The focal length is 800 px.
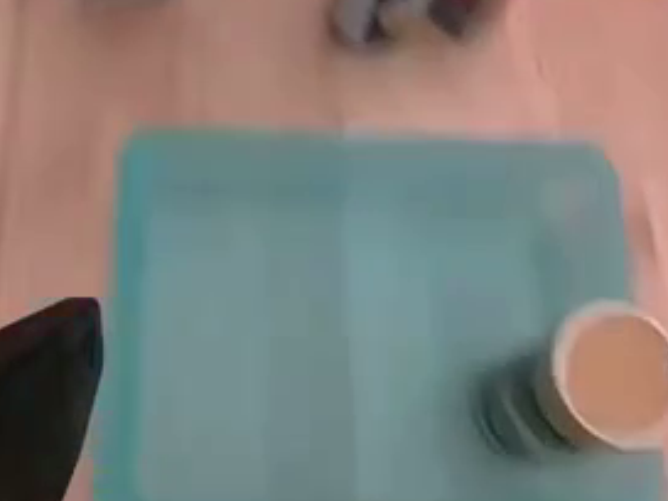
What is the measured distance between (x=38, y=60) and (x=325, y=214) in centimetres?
19.3

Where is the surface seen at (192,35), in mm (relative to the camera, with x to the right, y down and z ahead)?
(-87, -132, 477)

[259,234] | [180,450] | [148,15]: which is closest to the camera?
[180,450]

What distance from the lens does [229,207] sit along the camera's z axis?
0.446 metres

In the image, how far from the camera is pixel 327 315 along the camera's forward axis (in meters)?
0.436

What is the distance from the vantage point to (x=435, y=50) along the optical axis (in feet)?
1.637

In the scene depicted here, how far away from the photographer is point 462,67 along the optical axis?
0.498 meters

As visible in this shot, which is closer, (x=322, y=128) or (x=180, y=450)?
(x=180, y=450)

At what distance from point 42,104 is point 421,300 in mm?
243

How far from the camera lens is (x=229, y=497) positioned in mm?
401

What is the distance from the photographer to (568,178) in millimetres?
431

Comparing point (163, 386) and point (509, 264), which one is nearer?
point (163, 386)

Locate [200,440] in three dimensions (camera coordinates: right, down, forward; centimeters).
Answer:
(-6.8, 9.5, 40.7)

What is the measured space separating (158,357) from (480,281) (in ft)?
0.596

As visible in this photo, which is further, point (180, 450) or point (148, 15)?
point (148, 15)

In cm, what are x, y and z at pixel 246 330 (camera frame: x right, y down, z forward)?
(-4.7, 4.2, 42.7)

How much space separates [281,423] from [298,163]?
13.4 cm

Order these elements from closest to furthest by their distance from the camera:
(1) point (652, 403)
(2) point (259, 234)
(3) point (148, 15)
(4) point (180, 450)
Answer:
(1) point (652, 403), (4) point (180, 450), (2) point (259, 234), (3) point (148, 15)

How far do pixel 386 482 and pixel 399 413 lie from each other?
0.115 feet

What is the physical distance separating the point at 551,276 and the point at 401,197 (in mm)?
97

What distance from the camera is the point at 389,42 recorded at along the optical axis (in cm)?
47.8

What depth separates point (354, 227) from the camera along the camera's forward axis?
0.454 m

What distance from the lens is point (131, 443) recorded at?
402 millimetres
